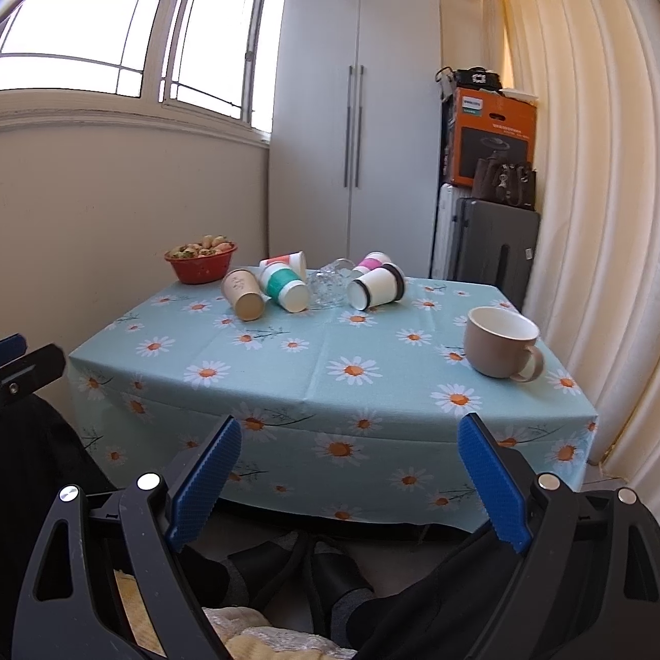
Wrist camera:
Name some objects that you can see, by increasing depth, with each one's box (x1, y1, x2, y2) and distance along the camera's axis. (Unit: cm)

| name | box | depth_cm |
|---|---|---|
| beige ceramic mug | [464, 307, 545, 382] | 34.2 |
| brown paper cup | [221, 269, 265, 321] | 49.6 |
| red white paper cup | [259, 262, 310, 313] | 53.6 |
| red white paper cup | [347, 262, 405, 311] | 55.3 |
| red white paper cup | [259, 251, 307, 281] | 63.6 |
| red white paper cup | [352, 252, 391, 276] | 64.5 |
| red bowl | [164, 243, 237, 284] | 66.5 |
| orange cardboard box | [444, 88, 537, 186] | 117.6 |
| dark gray suitcase | [448, 199, 540, 311] | 124.5 |
| white wardrobe | [269, 0, 441, 277] | 158.3 |

